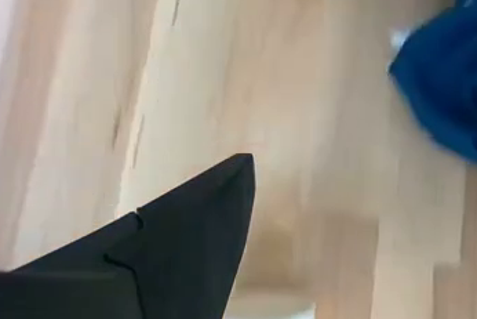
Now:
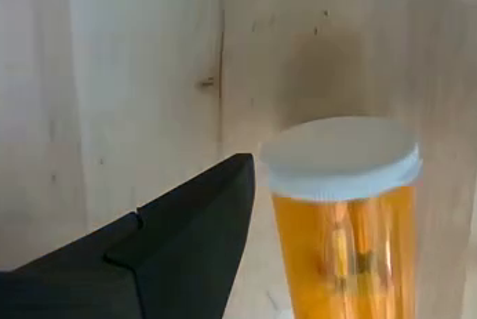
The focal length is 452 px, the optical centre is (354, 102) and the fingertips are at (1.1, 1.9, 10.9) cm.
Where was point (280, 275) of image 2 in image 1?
out of view
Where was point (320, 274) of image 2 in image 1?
out of view
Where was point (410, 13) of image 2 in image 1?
[325, 221]
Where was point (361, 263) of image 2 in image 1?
out of view
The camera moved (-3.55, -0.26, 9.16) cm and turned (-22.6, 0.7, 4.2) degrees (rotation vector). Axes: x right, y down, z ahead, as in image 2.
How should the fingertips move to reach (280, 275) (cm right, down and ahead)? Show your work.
In image 1: out of view, so can't triangulate
Depth by eye ≈ 16.8 cm
Right of the camera = (x - centre x) * depth / focal length = (280 - 354) * 16.8 / 452 = -2.8 cm
Down from the camera = (y - centre y) * depth / focal length = (275 - 102) * 16.8 / 452 = 6.4 cm
Offset = (right, down, depth) - fingertips = (-2.8, 6.4, 16.8) - (1.1, 1.9, 10.9) = (-3.9, 4.5, 5.9) cm
Would closing now pinch that exact spot? no
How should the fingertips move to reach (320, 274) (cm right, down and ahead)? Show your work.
In image 1: out of view, so can't triangulate
Depth by eye ≈ 12.1 cm
Right of the camera = (x - centre x) * depth / focal length = (320 - 354) * 12.1 / 452 = -0.9 cm
Down from the camera = (y - centre y) * depth / focal length = (274 - 102) * 12.1 / 452 = 4.6 cm
Offset = (right, down, depth) - fingertips = (-0.9, 4.6, 12.1) - (1.1, 1.9, 10.9) = (-2.0, 2.7, 1.2) cm
Would closing now pinch that exact spot? no
